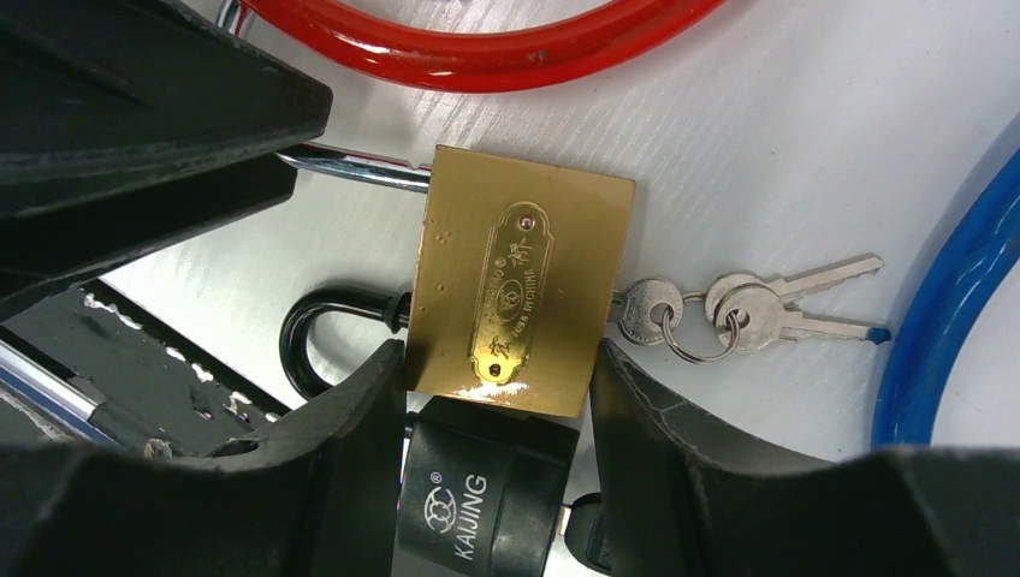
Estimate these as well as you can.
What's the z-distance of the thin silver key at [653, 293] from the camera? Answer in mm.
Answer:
143 millimetres.
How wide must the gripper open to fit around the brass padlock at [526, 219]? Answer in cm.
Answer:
5.0 centimetres.
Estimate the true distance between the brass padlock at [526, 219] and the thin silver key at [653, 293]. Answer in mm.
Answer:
43 millimetres.
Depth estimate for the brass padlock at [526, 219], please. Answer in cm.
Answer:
12.8 centimetres.
